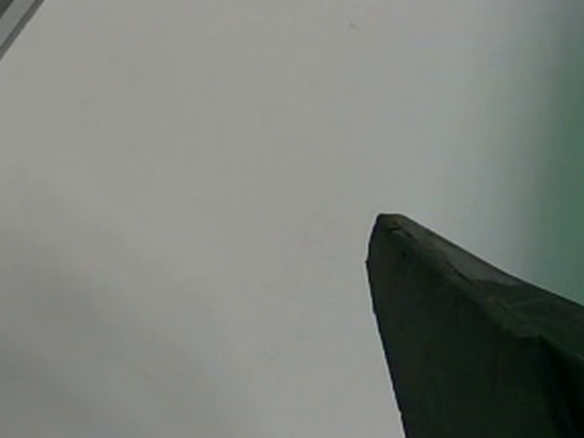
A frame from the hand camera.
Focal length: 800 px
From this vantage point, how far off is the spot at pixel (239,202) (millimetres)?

~317 millimeters

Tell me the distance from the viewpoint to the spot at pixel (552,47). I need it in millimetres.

~337 millimeters

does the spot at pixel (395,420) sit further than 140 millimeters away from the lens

yes

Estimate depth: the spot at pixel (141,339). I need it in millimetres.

~302 millimeters

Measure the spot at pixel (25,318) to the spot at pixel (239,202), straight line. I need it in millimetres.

~95 millimeters

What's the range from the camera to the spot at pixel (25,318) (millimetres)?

~302 millimeters

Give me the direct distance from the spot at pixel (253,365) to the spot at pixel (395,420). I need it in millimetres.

~53 millimeters

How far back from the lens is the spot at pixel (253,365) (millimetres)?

~300 millimeters

